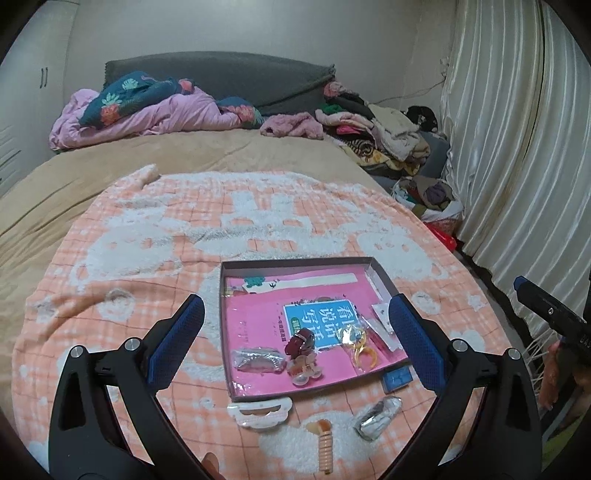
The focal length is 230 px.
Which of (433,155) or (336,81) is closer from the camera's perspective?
(433,155)

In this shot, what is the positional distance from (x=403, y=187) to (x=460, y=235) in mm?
612

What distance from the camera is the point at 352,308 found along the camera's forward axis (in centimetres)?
37.9

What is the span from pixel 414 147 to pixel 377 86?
89.8 cm

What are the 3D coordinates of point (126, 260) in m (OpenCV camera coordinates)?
(-0.328, 0.049, 0.353)

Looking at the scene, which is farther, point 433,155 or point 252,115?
point 433,155

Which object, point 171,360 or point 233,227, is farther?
point 233,227

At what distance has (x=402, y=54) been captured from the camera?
1.684m

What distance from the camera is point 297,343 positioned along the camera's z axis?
241 mm

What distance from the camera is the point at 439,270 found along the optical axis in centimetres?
51.3

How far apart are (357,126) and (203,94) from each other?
1.154m

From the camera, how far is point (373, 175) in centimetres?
167.1

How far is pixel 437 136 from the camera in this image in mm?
1583

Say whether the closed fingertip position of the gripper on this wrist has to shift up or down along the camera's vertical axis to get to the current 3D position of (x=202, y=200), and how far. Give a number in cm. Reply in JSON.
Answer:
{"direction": "up", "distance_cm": 12.9}

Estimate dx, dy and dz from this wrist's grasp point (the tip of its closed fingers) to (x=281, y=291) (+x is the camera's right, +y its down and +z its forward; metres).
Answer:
(-0.024, 0.062, 0.254)

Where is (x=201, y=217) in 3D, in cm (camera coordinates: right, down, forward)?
(-22.4, -4.3, 51.0)

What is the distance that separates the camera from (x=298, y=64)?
1.649 metres

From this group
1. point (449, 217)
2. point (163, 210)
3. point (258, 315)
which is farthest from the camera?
point (449, 217)

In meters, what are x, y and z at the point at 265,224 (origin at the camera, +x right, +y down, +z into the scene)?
(-0.072, -0.026, 0.541)

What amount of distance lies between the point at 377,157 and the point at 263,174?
1184 millimetres

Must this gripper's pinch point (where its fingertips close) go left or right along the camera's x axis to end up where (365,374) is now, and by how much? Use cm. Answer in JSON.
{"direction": "right", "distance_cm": 9.1}

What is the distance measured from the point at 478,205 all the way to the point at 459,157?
1.564 ft

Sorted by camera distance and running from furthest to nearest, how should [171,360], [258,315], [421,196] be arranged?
[421,196] → [258,315] → [171,360]

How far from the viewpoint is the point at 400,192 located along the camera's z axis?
5.051ft

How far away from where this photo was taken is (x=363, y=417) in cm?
22.8

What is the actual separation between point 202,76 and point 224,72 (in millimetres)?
195

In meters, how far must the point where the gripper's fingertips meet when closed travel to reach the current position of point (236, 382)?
0.207
